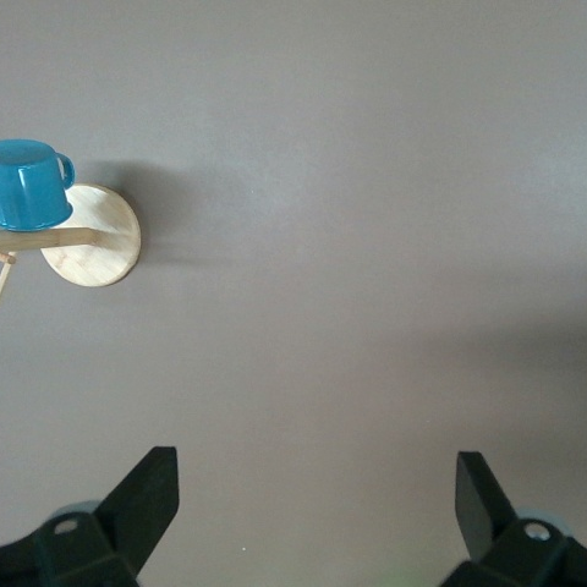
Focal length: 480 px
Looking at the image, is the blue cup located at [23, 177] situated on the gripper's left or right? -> Left
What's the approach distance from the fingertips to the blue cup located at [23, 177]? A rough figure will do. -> 12 inches
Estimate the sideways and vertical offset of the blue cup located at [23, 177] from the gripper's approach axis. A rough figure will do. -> Left by 12 inches, up by 6 inches
